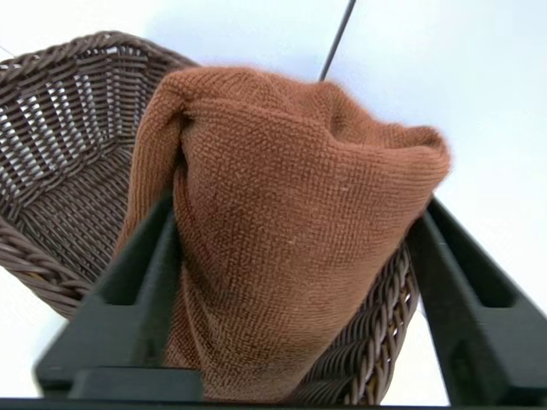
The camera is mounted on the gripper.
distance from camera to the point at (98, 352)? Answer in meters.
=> 0.064
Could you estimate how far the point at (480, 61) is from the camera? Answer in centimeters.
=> 20.8
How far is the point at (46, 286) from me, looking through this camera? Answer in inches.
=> 6.1
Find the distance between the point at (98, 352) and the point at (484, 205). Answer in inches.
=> 10.1
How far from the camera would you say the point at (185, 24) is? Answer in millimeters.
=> 285
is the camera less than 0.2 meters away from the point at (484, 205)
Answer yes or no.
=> no
